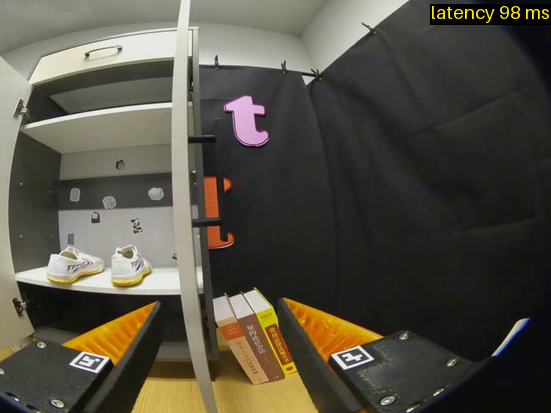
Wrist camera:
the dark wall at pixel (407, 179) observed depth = 0.71 m
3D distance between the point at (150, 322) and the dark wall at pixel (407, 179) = 0.81 m
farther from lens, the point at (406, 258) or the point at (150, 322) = The point at (406, 258)
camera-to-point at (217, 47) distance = 1.37 m
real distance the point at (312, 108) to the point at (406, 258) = 0.81 m
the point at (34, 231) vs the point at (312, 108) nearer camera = The point at (34, 231)
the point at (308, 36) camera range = 1.54 m
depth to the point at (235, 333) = 0.43 m
